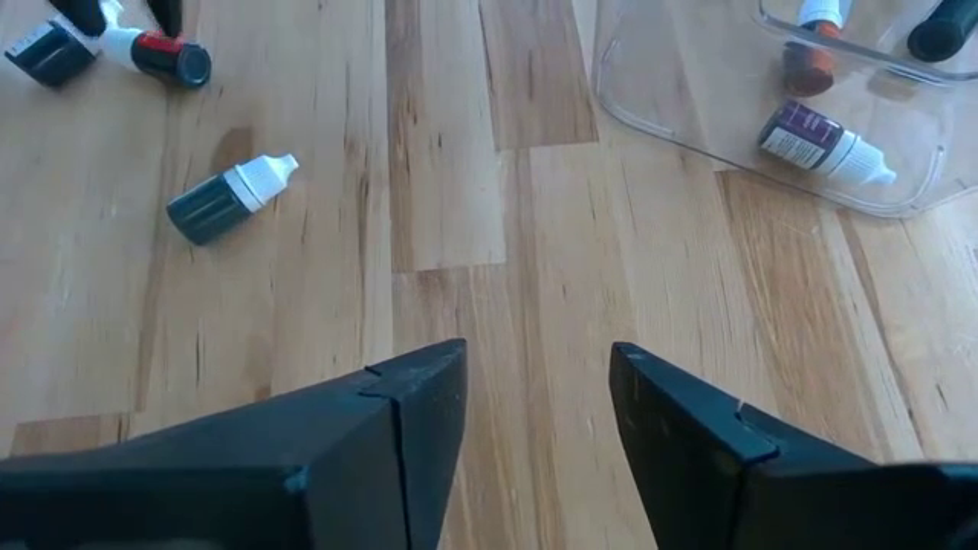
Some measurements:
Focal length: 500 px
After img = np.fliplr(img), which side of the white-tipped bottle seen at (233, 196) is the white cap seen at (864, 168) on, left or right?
Left
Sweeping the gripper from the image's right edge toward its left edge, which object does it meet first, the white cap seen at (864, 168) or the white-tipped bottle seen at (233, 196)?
The white cap
